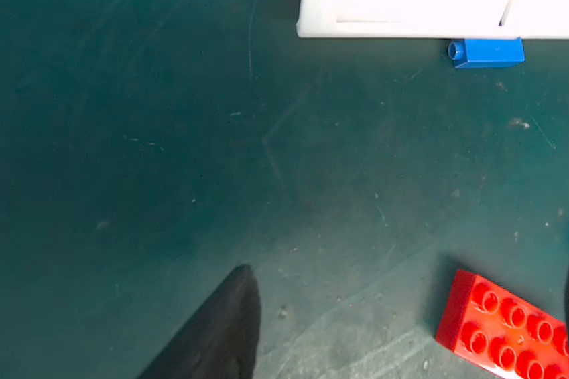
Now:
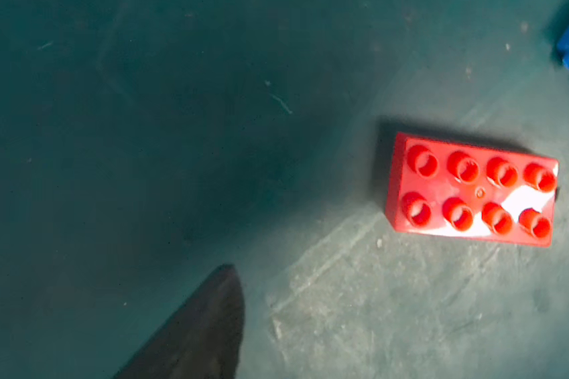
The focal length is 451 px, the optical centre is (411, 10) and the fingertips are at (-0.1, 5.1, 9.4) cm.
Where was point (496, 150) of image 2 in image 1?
[535, 306]
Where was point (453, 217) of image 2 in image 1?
[499, 355]
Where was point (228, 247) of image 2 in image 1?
[313, 326]
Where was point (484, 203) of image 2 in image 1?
[522, 350]
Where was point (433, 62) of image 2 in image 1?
[493, 219]
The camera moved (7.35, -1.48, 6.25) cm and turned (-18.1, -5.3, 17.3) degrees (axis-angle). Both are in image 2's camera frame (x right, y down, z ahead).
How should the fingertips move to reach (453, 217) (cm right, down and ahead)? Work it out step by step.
Match in image 1: (499, 355)
Lens distortion: small
Without the rotation = (499, 355) rotated by (18.1, 5.3, -17.3) degrees = (593, 136)
Parallax in x = 593 - 453 = 140 px
Pixels from centre = 593 - 411 = 182 px
Depth = (focal length * move right - pixels from centre * move ahead) / parallax = (451 * 7.35 - 182 * 6.25) / 140 = (3314.85 - 1137.5) / 140 = 2177.35 / 140 = 15.6 cm
Right of the camera: about 1.4 cm
Down from the camera: about 6.6 cm
From the fingertips = (right, down, depth) - fingertips = (1.4, 6.6, 15.6) - (-0.1, 5.1, 9.4) = (1.5, 1.5, 6.2) cm
Is that point where the fingertips would close? no
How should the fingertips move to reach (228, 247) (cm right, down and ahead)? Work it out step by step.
Match in image 1: (313, 326)
Lens distortion: small
Without the rotation = (313, 326) rotated by (18.1, 5.3, -17.3) degrees = (430, 154)
Parallax in x = 430 - 228 = 202 px
Pixels from centre = 430 - 411 = 19 px
Depth = (focal length * move right - pixels from centre * move ahead) / parallax = (451 * 7.35 - 19 * 6.25) / 202 = (3314.85 - 118.75) / 202 = 3196.1 / 202 = 15.8 cm
Right of the camera: about -6.4 cm
Down from the camera: about 7.7 cm
From the fingertips = (right, down, depth) - fingertips = (-6.4, 7.7, 15.8) - (-0.1, 5.1, 9.4) = (-6.3, 2.6, 6.4) cm
Is that point where the fingertips would close? no
